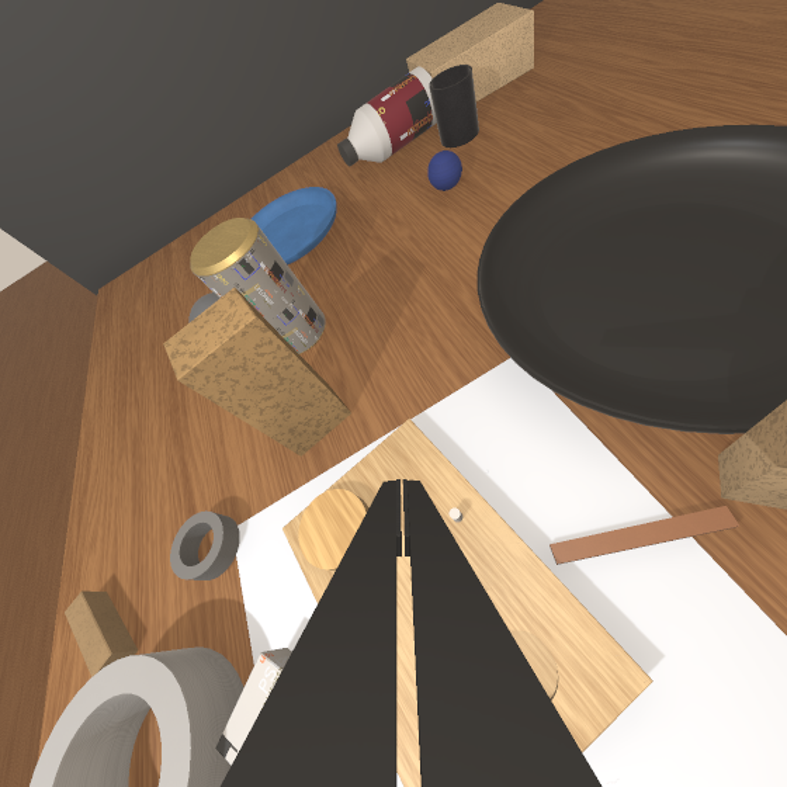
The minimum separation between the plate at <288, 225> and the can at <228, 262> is 7.9 centimeters.
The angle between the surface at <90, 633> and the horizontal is 1°.
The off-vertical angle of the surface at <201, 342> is 90°.
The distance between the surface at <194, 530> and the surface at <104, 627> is 9.2 centimeters.
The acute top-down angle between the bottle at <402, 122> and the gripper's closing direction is 31°.
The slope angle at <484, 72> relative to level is 90°.
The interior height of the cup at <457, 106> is 6.0 centimeters.
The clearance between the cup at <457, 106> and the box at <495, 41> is 3.1 centimeters.
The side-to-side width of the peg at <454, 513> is 0.7 centimeters.
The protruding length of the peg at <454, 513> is 1.0 centimeters.
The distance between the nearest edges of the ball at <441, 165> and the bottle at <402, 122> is 9.7 centimeters.
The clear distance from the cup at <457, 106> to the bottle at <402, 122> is 1.3 centimeters.
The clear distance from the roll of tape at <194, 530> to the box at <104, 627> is 6.3 centimeters.
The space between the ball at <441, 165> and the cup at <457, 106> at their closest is 6.4 centimeters.
